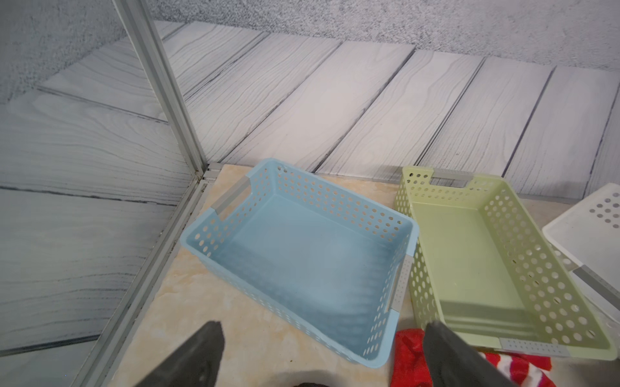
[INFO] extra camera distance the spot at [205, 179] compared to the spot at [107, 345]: 8.0 inches.
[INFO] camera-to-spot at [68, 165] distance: 10.4 inches.
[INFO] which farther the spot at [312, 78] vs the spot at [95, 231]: The spot at [312, 78].
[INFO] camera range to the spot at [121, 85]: 12.9 inches.
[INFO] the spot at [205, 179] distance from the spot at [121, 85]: 8.3 inches.
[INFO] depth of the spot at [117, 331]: 12.2 inches.
